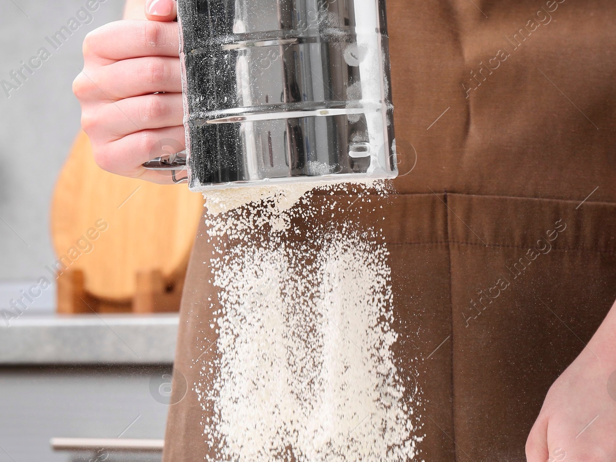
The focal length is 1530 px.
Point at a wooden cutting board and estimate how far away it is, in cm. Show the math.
Pixel: (120, 226)
Edges: (54, 193), (187, 259)
Apparent size = √((187 − 54)² + (259 − 193)²) = 148 px
True size ≈ 18.6 cm
Depth = focal length × true size ÷ apparent size = 1530 × 18.6 ÷ 148 = 192.3 cm
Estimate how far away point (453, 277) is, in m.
1.060
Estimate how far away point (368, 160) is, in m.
0.774
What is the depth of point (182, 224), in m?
1.866
